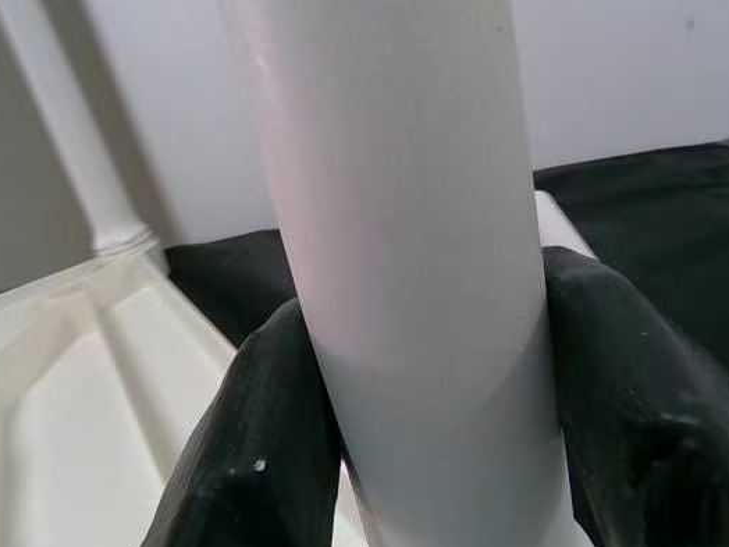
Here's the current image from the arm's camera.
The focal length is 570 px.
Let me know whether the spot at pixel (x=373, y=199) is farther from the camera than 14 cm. no
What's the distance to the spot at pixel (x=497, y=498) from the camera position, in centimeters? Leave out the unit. 7.8
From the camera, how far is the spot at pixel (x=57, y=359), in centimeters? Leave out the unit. 45.4
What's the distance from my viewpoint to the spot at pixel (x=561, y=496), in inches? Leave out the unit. 3.4
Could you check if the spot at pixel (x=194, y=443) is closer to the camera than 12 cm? yes
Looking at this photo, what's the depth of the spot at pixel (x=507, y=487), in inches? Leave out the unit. 3.1
